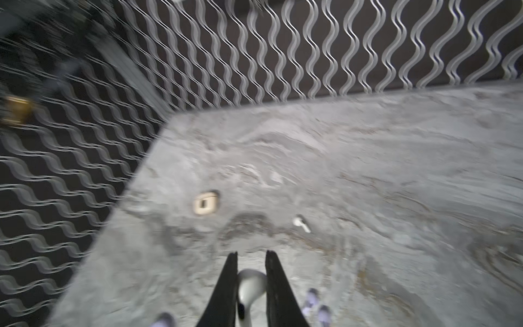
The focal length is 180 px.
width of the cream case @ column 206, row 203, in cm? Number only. 6.0
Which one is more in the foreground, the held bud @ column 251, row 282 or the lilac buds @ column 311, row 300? held bud
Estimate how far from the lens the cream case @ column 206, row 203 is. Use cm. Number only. 41.1
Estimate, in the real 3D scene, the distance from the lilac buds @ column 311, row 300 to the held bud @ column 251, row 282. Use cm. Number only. 25.4
